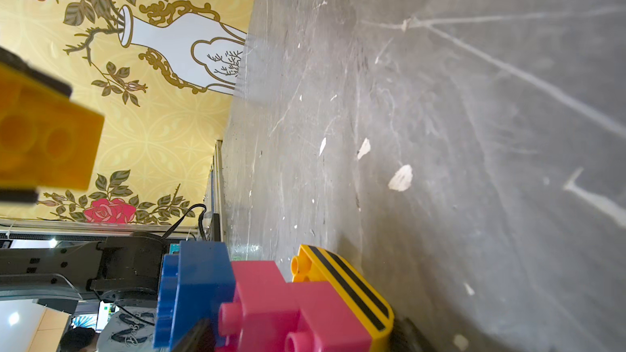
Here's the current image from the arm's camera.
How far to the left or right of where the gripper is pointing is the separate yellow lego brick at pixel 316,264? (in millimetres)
6 mm to the right.
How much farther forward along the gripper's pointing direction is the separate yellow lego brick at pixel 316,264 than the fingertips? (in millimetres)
About 17 mm.
